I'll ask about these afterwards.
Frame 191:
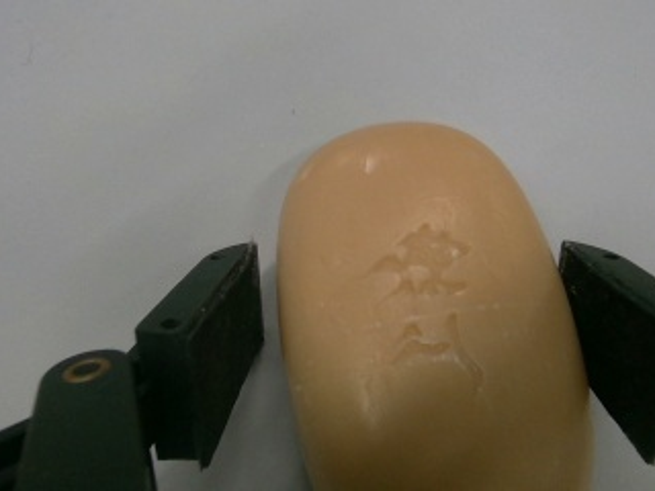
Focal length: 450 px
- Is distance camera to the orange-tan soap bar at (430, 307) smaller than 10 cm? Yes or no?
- Yes
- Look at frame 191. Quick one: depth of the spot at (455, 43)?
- 12.8 cm
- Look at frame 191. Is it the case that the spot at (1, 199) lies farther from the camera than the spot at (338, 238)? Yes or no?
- Yes
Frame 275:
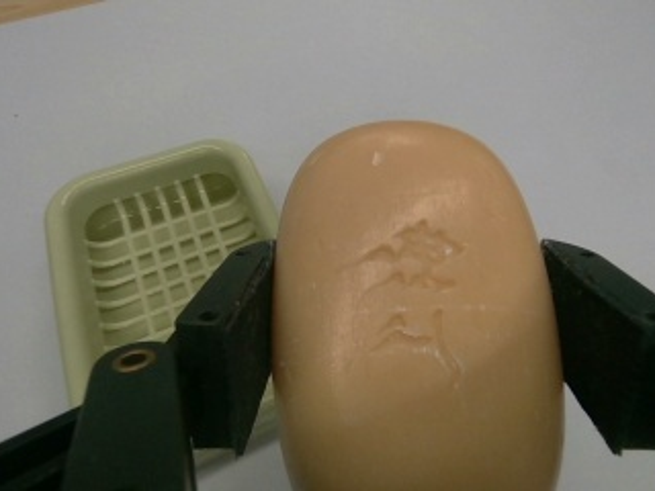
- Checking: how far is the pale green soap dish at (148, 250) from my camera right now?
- 19.0 cm
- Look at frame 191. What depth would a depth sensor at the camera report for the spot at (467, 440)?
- 7.2 cm
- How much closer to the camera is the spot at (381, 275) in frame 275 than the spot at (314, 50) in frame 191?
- 5.3 cm
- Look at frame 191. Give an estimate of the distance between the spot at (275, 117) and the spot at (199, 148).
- 2.2 cm
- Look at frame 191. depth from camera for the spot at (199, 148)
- 12.1 cm
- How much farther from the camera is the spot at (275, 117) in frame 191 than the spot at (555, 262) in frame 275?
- 3.8 cm
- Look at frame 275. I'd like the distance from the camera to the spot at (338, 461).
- 7.1 cm
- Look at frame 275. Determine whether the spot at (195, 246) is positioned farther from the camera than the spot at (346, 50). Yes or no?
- No
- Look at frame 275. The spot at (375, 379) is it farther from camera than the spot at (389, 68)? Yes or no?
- No
